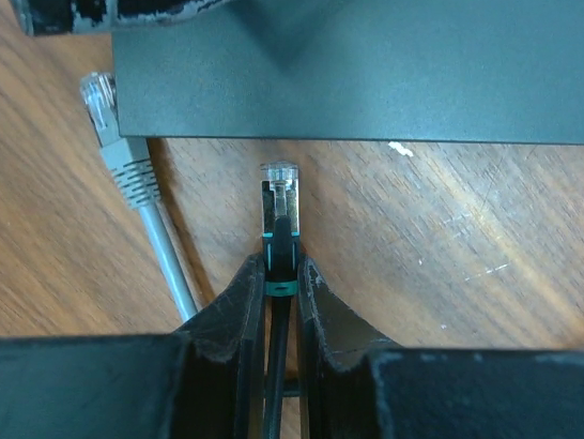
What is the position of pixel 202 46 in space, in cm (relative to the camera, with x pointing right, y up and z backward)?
(-2.4, 4.6, -11.2)

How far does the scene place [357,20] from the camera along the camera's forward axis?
10.7 cm

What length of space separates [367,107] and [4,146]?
0.129 metres

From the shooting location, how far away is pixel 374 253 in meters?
0.150

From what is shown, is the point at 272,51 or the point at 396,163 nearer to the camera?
the point at 272,51

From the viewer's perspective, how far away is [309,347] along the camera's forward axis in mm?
87

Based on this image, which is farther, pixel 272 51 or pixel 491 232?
pixel 491 232

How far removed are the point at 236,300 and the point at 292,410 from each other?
0.282ft

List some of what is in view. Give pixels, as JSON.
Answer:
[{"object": "clear plug", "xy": [96, 94]}]

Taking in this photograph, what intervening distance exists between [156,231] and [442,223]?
0.098 meters

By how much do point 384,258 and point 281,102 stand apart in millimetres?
68

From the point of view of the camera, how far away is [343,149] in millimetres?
141

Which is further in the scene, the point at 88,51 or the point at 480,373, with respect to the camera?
the point at 88,51

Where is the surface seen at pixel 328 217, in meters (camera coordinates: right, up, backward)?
(0.013, 0.001, -0.148)

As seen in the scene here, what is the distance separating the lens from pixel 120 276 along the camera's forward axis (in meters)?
0.158

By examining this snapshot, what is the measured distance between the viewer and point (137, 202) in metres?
0.139

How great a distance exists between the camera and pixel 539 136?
0.368ft

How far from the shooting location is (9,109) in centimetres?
14.5
